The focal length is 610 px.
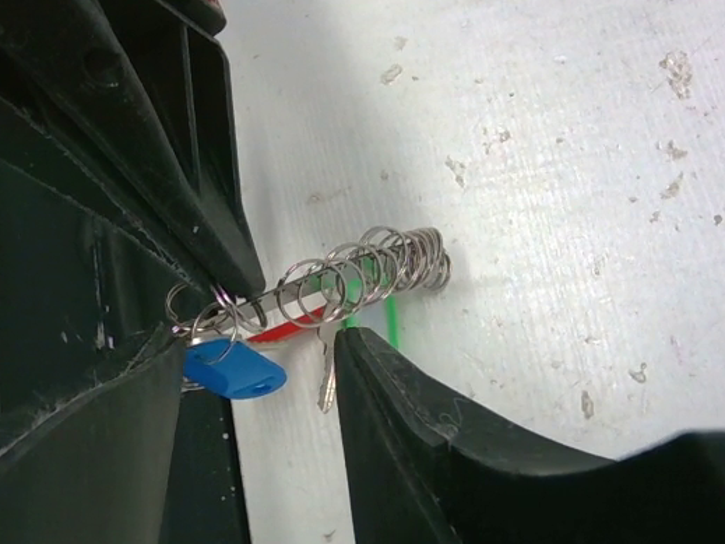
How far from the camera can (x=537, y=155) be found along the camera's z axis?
11.25 inches

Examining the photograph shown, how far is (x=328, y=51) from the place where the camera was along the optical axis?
310 millimetres

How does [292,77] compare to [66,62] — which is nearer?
[66,62]

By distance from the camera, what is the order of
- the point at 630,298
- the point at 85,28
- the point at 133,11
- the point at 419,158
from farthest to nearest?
the point at 419,158, the point at 630,298, the point at 133,11, the point at 85,28

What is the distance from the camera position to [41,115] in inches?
5.09

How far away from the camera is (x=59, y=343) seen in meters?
0.311

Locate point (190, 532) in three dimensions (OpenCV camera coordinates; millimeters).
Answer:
(-83, 126, 286)

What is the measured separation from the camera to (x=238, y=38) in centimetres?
32.0

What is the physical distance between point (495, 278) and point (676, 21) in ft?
0.449

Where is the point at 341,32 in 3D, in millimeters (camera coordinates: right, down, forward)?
(-11, -122, 310)

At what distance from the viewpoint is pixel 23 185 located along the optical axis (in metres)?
0.329

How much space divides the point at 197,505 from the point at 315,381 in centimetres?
8.4

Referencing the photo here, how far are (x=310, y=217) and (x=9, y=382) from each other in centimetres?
19.3

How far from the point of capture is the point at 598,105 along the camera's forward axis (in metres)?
0.285

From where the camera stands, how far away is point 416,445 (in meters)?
0.077

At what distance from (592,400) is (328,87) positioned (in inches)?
7.40

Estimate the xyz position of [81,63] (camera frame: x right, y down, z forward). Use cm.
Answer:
(-6.0, -4.5, 12.2)

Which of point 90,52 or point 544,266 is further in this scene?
point 544,266

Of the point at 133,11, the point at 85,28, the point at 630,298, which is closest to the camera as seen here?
the point at 85,28

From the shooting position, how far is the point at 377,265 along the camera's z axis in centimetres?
22.4

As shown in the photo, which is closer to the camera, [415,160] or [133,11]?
[133,11]

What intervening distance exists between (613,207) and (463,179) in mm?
64
